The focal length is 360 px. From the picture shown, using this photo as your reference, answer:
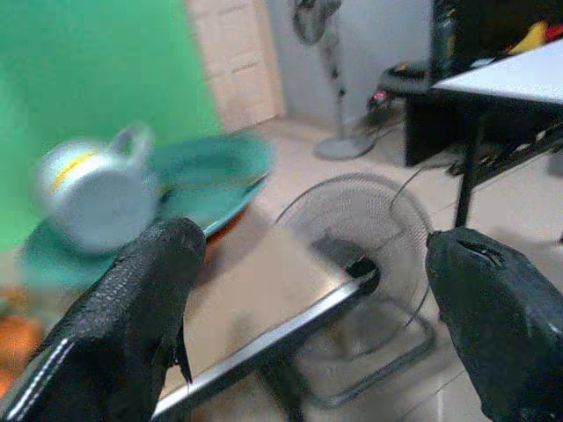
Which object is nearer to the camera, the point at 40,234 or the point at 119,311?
the point at 119,311

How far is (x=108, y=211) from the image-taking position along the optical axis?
0.281 metres

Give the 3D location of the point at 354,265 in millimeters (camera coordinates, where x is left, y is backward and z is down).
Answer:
(-153, -793, 120)

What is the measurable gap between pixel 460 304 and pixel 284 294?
226 mm

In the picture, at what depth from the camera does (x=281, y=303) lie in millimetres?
291

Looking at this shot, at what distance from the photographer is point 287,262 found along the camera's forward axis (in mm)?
332

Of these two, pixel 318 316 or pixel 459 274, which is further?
pixel 318 316

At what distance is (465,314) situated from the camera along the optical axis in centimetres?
8.1

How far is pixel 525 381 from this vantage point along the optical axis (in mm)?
64

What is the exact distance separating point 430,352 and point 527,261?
0.951 m

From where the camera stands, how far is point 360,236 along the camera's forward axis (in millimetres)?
862

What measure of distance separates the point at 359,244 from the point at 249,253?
0.538 meters

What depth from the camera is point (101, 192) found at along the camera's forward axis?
276 millimetres

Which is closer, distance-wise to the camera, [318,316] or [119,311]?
[119,311]

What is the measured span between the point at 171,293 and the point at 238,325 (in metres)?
0.217

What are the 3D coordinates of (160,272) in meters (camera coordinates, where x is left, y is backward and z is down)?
(0.026, -0.073, 0.013)

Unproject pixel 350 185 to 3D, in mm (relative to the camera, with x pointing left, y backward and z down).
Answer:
(-154, -839, -61)

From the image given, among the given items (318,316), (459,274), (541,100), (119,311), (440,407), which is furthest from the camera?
(440,407)

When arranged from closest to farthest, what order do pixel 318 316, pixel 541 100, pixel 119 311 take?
pixel 119 311
pixel 318 316
pixel 541 100

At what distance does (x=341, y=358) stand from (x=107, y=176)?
82.8 cm

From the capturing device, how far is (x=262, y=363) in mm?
263

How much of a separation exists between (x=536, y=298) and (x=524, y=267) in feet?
0.033

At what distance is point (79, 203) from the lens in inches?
10.63
